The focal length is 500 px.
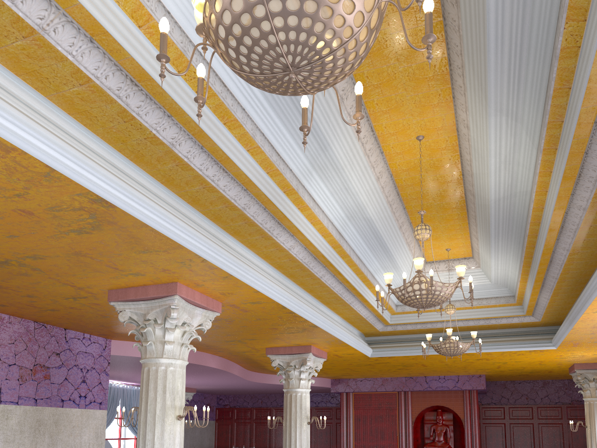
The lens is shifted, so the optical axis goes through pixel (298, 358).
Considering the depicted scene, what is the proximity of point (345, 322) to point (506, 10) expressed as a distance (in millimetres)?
7460

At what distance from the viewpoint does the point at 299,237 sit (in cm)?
627

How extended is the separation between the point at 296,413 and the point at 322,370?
4236 mm

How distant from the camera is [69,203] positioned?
3.91 meters

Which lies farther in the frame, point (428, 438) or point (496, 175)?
point (428, 438)

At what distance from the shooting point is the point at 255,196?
5181mm

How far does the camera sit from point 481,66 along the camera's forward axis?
13.7 feet

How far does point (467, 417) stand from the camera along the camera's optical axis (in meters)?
15.7

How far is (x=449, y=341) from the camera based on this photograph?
29.4ft

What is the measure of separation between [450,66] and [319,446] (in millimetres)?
15952

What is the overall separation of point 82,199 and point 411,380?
13650 millimetres

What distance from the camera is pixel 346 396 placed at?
1732 centimetres

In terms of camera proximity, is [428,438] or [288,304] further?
[428,438]

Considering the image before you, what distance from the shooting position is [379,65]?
4.75m

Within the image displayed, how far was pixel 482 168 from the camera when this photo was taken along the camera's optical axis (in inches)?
231

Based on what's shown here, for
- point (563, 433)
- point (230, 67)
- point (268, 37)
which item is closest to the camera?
point (268, 37)

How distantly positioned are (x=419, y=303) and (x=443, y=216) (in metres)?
3.25

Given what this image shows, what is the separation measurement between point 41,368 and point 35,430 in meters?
1.02

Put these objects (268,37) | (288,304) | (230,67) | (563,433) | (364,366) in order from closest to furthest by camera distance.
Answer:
(268,37) < (230,67) < (288,304) < (364,366) < (563,433)

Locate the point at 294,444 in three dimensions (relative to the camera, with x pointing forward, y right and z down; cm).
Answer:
(1049, -9, 182)

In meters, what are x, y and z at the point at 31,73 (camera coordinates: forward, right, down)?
(3.27, -1.75, -1.86)

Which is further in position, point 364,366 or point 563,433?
point 563,433

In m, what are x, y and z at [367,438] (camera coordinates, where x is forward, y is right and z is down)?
(16.86, 2.31, 2.70)
